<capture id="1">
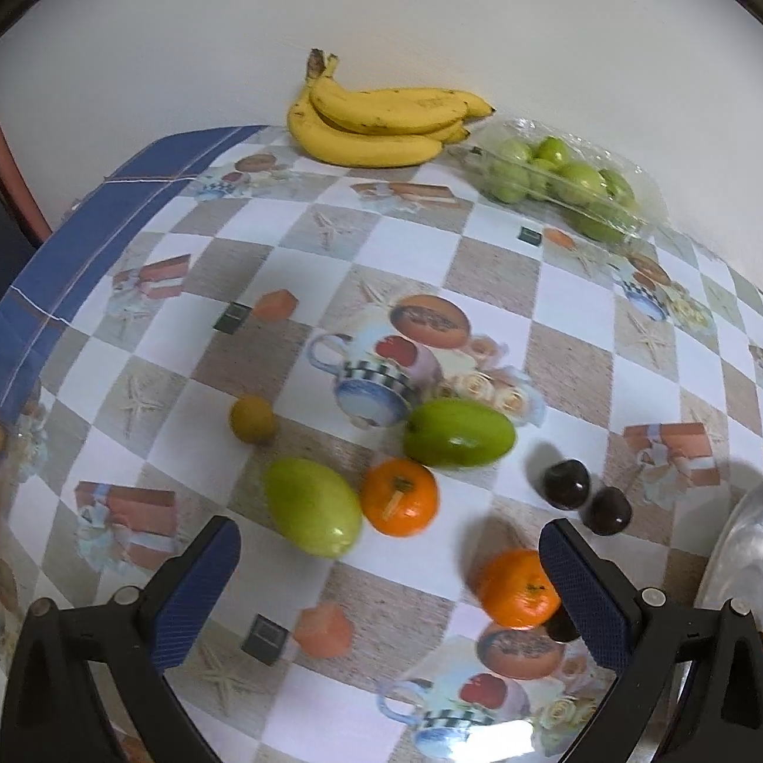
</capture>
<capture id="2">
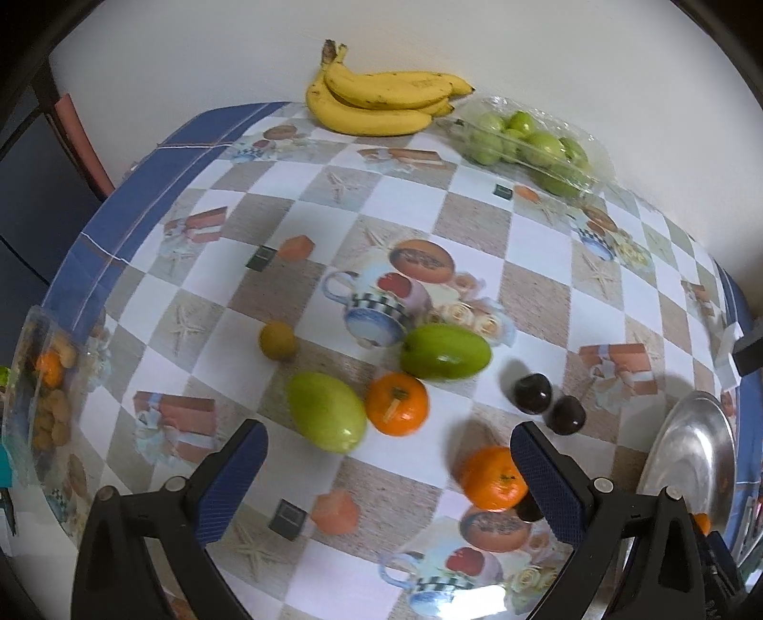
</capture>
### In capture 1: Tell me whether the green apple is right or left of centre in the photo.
Right

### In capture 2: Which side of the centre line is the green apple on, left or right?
Right

